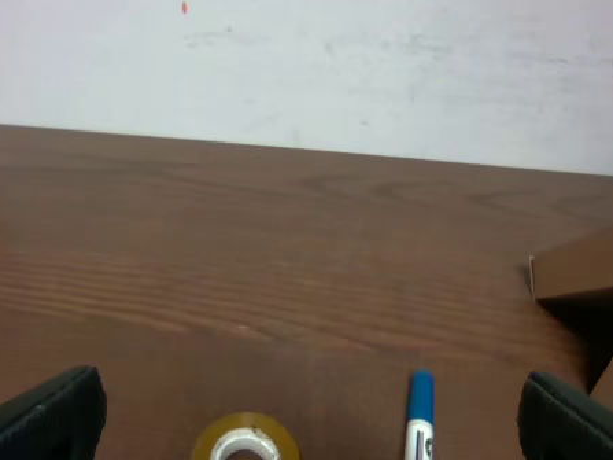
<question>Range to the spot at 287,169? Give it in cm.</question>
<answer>approx. 55.6 centimeters</answer>
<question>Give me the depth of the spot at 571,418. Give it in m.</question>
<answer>approx. 0.076 meters</answer>
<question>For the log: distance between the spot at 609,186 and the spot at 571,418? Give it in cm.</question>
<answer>approx. 59.3 centimeters</answer>
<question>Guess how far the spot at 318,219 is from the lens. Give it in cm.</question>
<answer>approx. 46.1 centimeters</answer>
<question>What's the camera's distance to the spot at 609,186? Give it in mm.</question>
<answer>approx. 556 millimeters</answer>
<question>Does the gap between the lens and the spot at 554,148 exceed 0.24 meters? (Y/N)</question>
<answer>Y</answer>
